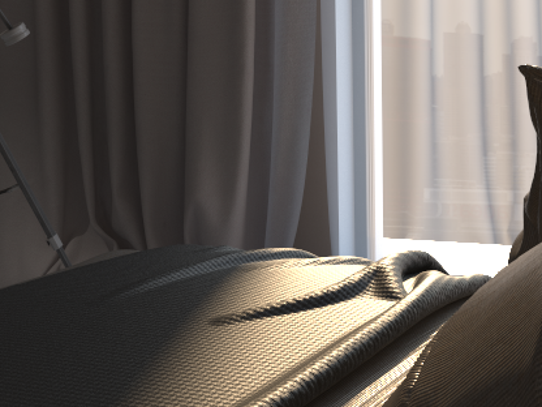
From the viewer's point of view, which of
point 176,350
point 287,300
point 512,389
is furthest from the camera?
point 287,300

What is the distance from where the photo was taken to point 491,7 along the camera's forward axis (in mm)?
3044

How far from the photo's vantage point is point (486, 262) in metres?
3.30

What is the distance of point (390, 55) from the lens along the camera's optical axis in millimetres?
3213

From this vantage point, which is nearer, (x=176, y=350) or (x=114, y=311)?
(x=176, y=350)

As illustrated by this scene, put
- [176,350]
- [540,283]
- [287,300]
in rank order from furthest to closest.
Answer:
[287,300] > [176,350] > [540,283]

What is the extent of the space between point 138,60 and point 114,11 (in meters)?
0.17

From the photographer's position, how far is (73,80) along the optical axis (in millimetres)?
3492

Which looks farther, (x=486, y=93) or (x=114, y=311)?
(x=486, y=93)

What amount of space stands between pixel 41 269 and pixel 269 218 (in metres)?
0.69

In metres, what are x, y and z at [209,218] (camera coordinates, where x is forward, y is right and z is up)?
(3.28, -0.16, -0.04)

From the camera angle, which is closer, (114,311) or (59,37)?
(114,311)

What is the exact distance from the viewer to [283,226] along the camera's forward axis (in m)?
3.37

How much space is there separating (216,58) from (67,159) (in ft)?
2.04

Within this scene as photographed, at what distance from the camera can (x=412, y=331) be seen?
1.38m

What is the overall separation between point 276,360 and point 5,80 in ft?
8.44

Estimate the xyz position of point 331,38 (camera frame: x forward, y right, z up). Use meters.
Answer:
(3.30, 0.17, 0.47)

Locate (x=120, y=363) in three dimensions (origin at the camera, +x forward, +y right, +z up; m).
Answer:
(1.28, -0.15, -0.16)

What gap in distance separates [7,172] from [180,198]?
1.86ft

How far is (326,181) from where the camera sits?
3.47 m

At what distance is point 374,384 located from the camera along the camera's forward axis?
122cm

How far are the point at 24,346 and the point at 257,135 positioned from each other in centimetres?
206

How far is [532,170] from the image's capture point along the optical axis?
10.5ft
